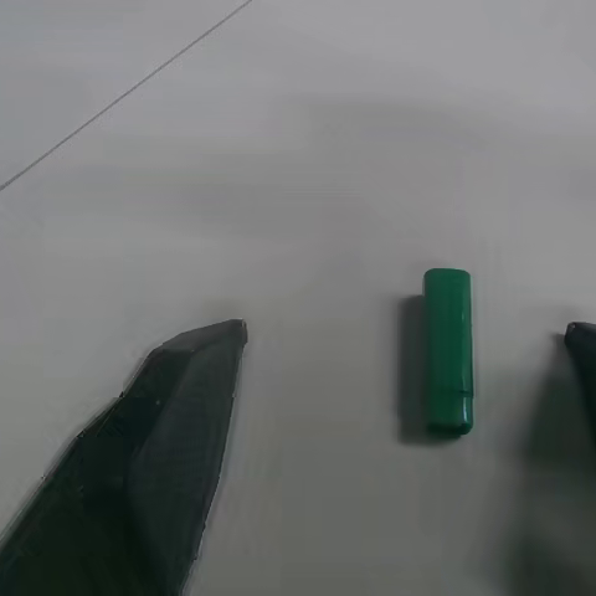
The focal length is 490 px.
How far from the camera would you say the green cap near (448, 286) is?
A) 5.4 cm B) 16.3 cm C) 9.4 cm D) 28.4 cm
C
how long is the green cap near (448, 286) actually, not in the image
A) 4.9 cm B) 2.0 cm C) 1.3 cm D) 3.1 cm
D
